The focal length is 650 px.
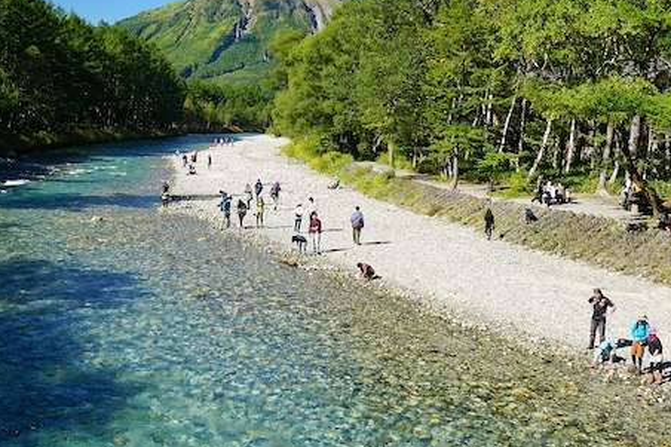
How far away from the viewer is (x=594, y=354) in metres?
21.4

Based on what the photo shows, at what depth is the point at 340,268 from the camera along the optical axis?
32451mm

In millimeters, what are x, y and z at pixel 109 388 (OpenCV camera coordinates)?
(-6056, 4398, 16850)

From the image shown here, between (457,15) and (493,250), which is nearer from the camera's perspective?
(493,250)

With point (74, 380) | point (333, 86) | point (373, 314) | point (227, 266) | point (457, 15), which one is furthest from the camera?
point (333, 86)

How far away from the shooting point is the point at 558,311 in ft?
83.8

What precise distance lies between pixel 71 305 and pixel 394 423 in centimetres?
1372

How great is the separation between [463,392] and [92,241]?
24473mm

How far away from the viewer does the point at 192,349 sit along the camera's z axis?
2021 centimetres

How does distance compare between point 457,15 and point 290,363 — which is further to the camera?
point 457,15

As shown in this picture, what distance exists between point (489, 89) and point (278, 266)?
2573cm

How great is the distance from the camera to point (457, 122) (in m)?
55.8

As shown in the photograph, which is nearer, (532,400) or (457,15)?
(532,400)

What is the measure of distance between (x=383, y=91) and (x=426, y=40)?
5339mm

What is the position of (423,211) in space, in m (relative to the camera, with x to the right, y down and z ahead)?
(6.15, -0.89, 47.64)

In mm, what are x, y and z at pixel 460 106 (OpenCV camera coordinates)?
(9440, -9055, 51290)

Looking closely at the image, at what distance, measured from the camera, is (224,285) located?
2797 cm

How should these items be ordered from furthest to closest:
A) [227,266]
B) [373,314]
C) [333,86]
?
[333,86] > [227,266] > [373,314]

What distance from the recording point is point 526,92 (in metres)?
43.5

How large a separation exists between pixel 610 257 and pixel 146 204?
1311 inches

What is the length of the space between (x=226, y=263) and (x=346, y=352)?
12.7m

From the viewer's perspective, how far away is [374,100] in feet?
190

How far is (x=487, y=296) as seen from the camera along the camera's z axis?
27.6 meters
